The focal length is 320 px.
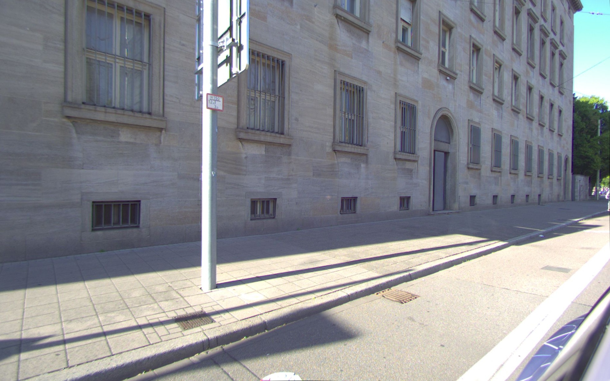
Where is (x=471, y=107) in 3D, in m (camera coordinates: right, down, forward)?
(8.85, -3.94, 16.33)

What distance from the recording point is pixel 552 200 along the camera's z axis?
2725 cm

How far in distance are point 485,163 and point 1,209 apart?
1972cm

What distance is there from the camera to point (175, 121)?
6.69 metres

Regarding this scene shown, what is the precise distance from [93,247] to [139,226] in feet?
2.74

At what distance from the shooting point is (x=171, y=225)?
6651 millimetres

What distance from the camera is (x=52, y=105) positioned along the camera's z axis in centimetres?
537

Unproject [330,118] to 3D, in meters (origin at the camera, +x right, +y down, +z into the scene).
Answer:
(0.91, -2.02, 9.70)

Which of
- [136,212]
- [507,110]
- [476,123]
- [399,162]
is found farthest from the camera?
[507,110]

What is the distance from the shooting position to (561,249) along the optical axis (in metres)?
7.80

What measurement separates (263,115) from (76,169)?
14.5ft

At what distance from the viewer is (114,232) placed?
5.98 metres

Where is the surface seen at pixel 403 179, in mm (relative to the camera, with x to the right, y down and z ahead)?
(4015, -263, 12342)

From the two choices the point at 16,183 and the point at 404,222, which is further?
the point at 404,222

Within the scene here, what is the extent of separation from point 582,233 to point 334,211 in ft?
27.1

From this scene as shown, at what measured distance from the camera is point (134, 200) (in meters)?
6.28

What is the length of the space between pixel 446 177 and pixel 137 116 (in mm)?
14106

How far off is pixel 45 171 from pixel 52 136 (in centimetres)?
58

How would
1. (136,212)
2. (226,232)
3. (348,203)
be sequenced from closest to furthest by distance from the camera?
1. (136,212)
2. (226,232)
3. (348,203)

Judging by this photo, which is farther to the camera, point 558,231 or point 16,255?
point 558,231

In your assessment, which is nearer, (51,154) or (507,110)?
(51,154)

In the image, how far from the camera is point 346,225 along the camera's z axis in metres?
9.80

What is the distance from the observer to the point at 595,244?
8.35 meters
